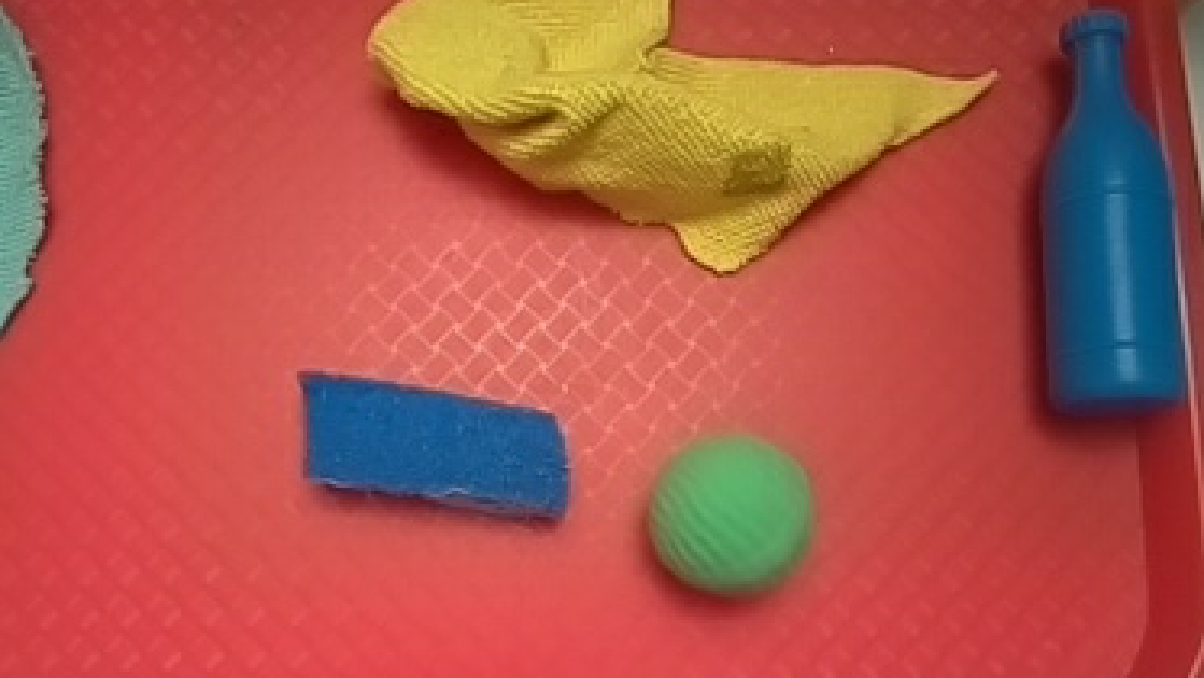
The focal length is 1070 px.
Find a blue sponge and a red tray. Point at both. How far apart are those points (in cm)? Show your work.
Blue sponge: at (427, 440), depth: about 28.3 cm
Red tray: at (133, 634), depth: about 29.3 cm
Difference in the image plane: about 9.7 cm
Depth difference = 29.3 - 28.3 = 1.0 cm
Straight-line distance = sqrt(difference in the image plane^2 + depth difference^2) = sqrt(9.7^2 + 1.0^2) = 9.8 cm
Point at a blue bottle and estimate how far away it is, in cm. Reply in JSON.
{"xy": [1115, 263], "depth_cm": 27.1}
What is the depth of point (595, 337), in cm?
29.8
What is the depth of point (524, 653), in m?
0.290
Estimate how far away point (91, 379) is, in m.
0.300
